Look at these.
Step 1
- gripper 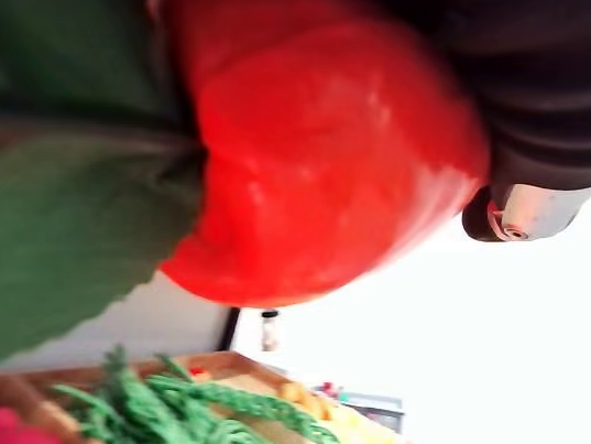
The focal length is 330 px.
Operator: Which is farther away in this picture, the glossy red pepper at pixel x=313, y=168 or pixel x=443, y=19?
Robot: the glossy red pepper at pixel x=313, y=168
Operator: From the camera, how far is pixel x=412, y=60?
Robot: roughly 10.1 centimetres
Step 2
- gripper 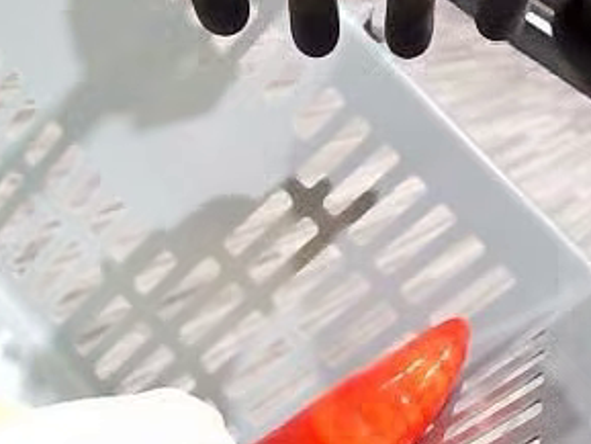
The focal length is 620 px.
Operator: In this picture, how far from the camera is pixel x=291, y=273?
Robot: roughly 23.5 centimetres
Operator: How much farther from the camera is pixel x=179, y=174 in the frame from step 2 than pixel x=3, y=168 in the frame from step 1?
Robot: 15.2 centimetres
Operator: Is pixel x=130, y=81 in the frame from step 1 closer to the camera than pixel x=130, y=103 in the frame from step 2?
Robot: yes
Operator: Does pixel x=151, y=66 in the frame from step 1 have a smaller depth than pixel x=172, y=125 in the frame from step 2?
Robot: yes
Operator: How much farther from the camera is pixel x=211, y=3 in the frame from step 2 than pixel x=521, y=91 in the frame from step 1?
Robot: 6.1 centimetres
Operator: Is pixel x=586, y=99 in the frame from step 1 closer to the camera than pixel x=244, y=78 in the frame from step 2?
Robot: yes
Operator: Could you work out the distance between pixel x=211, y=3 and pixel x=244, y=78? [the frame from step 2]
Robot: roughly 7.2 centimetres
